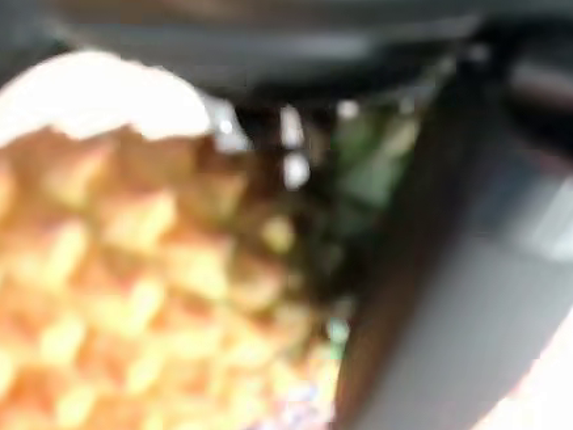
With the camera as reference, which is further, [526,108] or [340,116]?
[340,116]

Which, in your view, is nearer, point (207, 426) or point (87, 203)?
point (87, 203)

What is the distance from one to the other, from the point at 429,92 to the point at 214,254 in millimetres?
53

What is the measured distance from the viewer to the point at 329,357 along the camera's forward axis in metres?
0.10

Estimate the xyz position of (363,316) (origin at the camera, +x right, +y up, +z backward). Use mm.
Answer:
(15, -20, -76)

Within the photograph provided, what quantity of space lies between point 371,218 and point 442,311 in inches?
1.26

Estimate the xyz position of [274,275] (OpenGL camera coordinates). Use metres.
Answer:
(-0.002, -0.014, -0.089)

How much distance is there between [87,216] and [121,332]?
0.03 m

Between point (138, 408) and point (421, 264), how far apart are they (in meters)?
0.08

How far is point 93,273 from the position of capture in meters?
0.08

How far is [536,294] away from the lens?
0.05 m

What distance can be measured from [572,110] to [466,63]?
0.02 m

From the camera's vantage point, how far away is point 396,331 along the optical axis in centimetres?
6.8

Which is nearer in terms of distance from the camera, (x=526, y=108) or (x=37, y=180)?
(x=526, y=108)

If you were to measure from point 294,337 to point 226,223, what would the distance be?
0.03m

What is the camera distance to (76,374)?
0.323 ft

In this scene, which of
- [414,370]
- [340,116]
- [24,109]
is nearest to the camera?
[414,370]

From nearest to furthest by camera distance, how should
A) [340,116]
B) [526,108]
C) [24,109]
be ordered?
[526,108] < [340,116] < [24,109]

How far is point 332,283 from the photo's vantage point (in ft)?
0.30

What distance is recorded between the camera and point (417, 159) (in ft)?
0.19

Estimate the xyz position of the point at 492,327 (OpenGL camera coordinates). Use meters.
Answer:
(0.033, -0.018, -0.059)

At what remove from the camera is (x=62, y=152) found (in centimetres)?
8.6

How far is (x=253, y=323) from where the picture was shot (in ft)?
0.30
